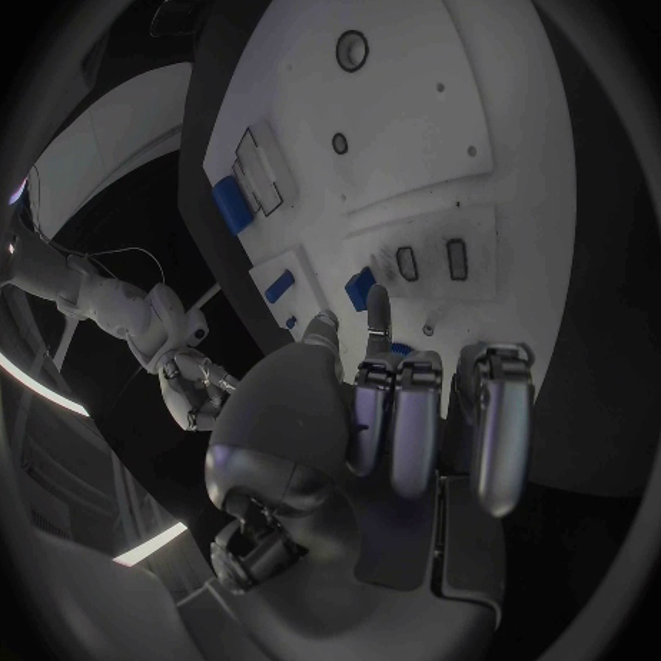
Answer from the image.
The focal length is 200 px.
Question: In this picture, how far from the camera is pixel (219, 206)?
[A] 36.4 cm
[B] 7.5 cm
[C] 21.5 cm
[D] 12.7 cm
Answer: C

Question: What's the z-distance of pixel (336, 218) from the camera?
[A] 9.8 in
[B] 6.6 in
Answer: B

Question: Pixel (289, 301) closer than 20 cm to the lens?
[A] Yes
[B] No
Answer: B

